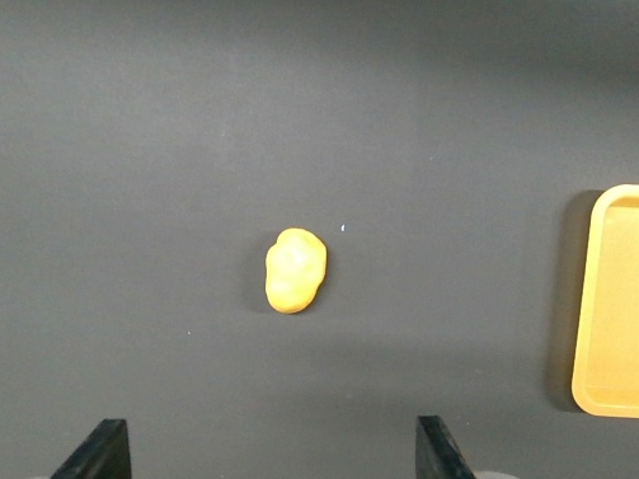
**Guess how far the point at (183, 399) is from the lens. (in cm) Use a full sentence.**
The camera is separated from the point at (183, 399) by 58.2 cm.

**Please tell me the depth of the point at (203, 438) as seen from the camera. (in cm) Use a full sentence.**
The point at (203, 438) appears at a camera distance of 58.6 cm.

**The point at (524, 126) is how far from the camera, in cm? Use a full sentence.**
From where the picture was taken, the point at (524, 126) is about 56.9 cm away.

